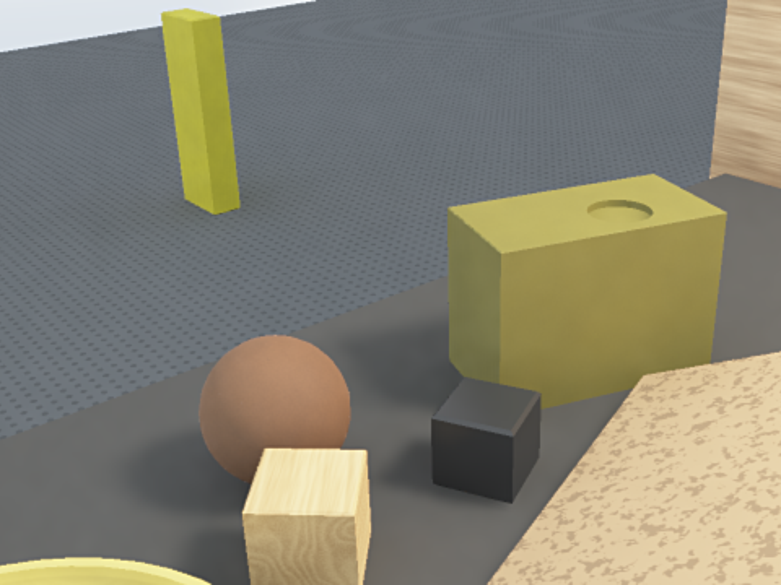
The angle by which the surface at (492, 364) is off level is 90°.
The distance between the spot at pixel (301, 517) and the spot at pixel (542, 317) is 0.143 metres.
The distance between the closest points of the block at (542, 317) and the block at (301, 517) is 0.088 metres.
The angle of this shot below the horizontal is 25°.
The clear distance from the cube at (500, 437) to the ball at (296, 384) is 0.031 metres.
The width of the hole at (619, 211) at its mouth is 0.027 metres.
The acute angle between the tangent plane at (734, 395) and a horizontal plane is 25°.
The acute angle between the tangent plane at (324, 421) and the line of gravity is 13°.
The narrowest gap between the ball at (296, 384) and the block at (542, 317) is 0.066 metres.
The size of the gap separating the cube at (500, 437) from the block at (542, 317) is 0.022 metres.
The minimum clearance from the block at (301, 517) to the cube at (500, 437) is 0.034 metres.
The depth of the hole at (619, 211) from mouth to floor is 0.003 metres.
